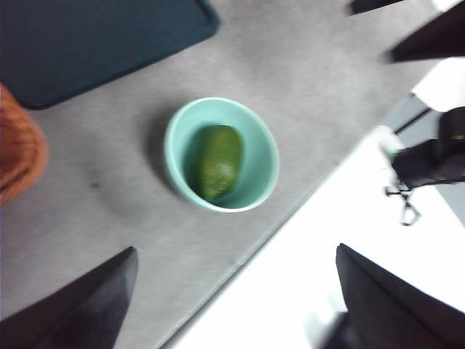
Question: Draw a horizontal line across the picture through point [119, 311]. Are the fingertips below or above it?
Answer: Above.

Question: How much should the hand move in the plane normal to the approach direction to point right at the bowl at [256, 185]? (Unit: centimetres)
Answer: Right: 1.8 cm, down: 6.2 cm.

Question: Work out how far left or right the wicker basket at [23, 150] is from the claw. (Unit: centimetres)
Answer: Left: 15.6 cm.

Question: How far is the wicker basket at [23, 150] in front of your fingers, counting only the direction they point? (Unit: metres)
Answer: 0.126 m.

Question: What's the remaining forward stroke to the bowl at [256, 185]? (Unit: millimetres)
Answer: 220 mm.

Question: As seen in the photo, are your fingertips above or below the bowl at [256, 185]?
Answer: Below.

